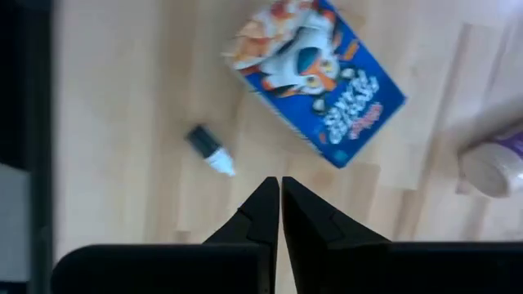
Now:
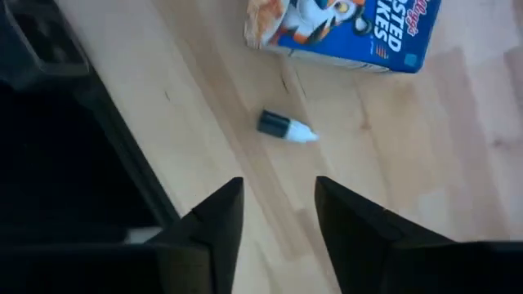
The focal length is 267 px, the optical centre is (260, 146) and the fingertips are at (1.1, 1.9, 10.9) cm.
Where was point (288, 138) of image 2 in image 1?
[208, 161]
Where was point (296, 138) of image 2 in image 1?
[215, 164]
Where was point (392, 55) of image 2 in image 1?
[329, 144]
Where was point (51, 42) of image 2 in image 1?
out of view
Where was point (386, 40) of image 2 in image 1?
[331, 130]
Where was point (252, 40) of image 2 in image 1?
[226, 58]
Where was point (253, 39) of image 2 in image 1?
[228, 59]
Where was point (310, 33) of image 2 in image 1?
[276, 86]
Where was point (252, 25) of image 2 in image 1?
[235, 48]
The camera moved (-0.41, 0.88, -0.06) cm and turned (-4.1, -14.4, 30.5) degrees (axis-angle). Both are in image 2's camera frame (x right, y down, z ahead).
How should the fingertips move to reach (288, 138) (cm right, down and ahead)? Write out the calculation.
Match in image 1: (208, 161)
Lens distortion: small
Corrected for the turn = (208, 161) rotated by (4.1, 14.4, -30.5) degrees = (282, 149)
Disparity in y = 149 - 138 = 11 px
Pixels from centre = 149 - 146 = 3 px
Depth = (focal length * move down - pixels from centre * move ahead) / disparity = (267 * 0.88 - 3 * (-0.06)) / 11 = (234.96 - (-0.18)) / 11 = 235.14 / 11 = 21.4 cm
Right of the camera = (x - centre x) * depth / focal length = (288 - 260) * 21.4 / 267 = 2.2 cm
Down from the camera = (y - centre y) * depth / focal length = (138 - 146) * 21.4 / 267 = -0.6 cm
From the fingertips = (right, down, depth) - fingertips = (2.2, -0.6, 21.4) - (1.1, 1.9, 10.9) = (1.1, -2.5, 10.5) cm
Would the fingertips close on that exact spot? no
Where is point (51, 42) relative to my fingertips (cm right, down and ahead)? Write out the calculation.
Match in image 1: out of view, so can't triangulate
Depth ~ 17.4 cm
Right of the camera ~ -13.8 cm
Down from the camera ~ -6.9 cm
From the fingertips = (right, down, depth) - fingertips = (-13.8, -6.9, 17.4) - (1.1, 1.9, 10.9) = (-14.9, -8.8, 6.5) cm
Would the fingertips close on that exact spot? no
